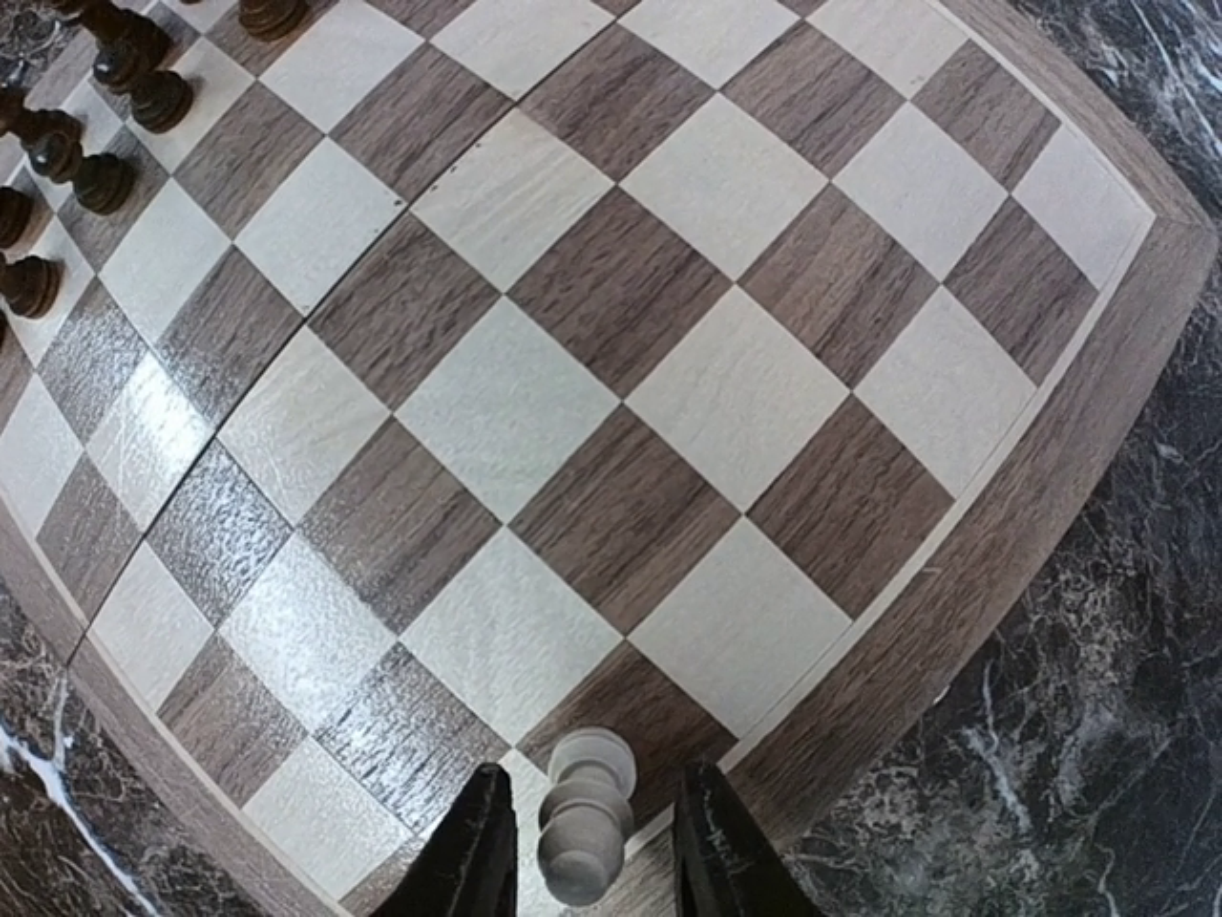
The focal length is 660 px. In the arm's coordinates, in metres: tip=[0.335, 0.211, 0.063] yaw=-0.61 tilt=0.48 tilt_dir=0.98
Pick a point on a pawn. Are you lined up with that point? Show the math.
Pawn: pixel (104, 180)
Where the gripper would land: (595, 791)
Error right in the picture ≈ -0.116 m
Error up in the picture ≈ 0.119 m
Picture right, in the arm's axes = (cos(yaw), sin(yaw)) = (cos(-0.61), sin(-0.61)) = (0.820, -0.573)
Picture up, in the arm's axes = (-sin(yaw), cos(yaw)) = (0.573, 0.820)
Move = error right × picture right + error up × picture up = -0.116 × (0.820, -0.573) + 0.119 × (0.573, 0.820) = (-0.027, 0.164) m
Goal = tip + move = (0.335, 0.211) + (-0.027, 0.164) = (0.308, 0.375) m
Distance to move = √((-0.027)² + 0.164²) = 0.166 m
Lined up (within 0.02 m)? 0.166 ≥ 0.02, so no
